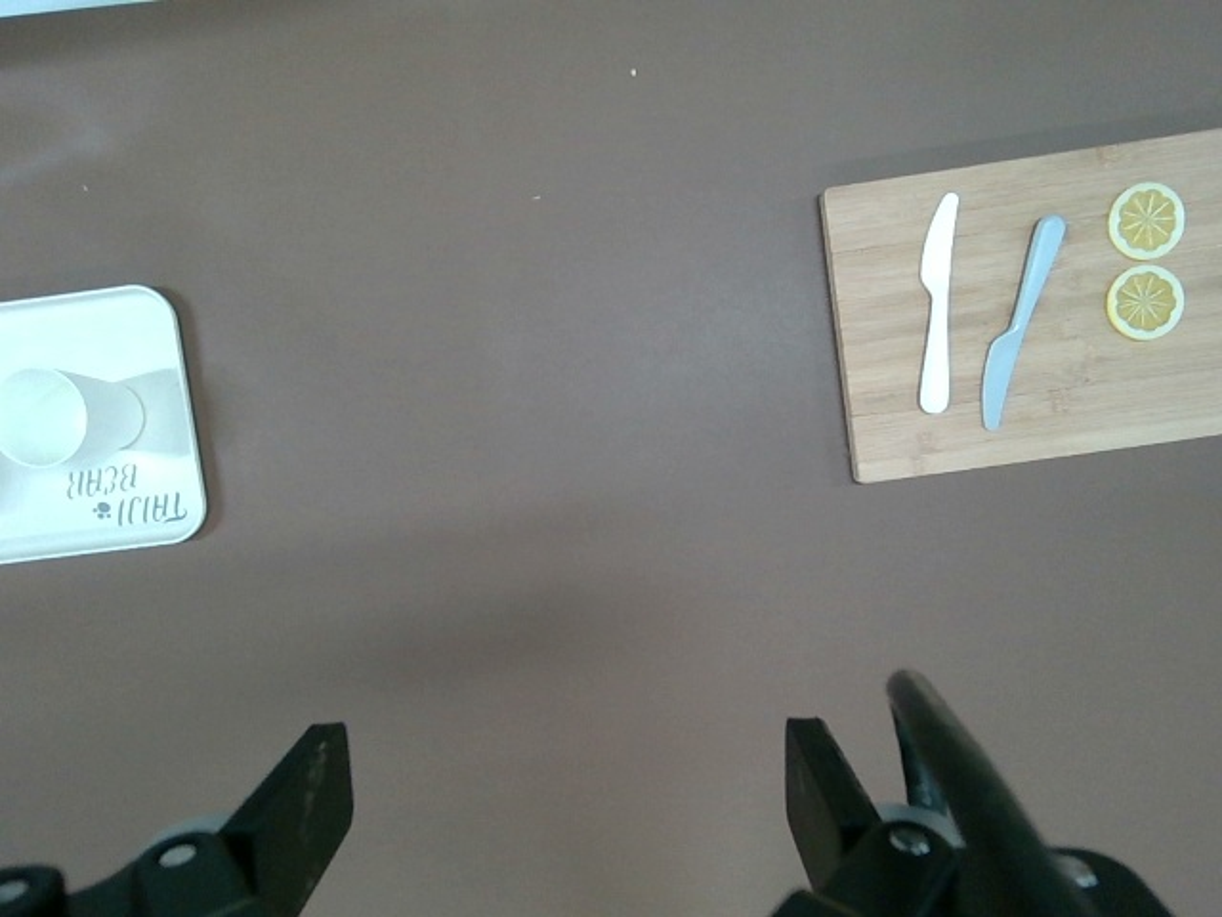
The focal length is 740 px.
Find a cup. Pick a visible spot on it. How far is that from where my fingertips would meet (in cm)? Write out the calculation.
Where the fingertips would meet: at (567, 730), depth ~ 16.4 cm
Cup: at (62, 419), depth ~ 57.3 cm
Ahead = object depth - fingertip depth = 57.3 - 16.4 = 40.9 cm
Right of the fingertips ~ -42.3 cm
Down from the fingertips ~ -9.3 cm
Distance = sqrt(ahead**2 + right**2 + down**2) = sqrt(40.9**2 + (-42.3)**2 + (-9.3)**2) = 59.6 cm
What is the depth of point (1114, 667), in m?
0.62
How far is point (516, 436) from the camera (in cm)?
62.4
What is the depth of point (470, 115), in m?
0.61
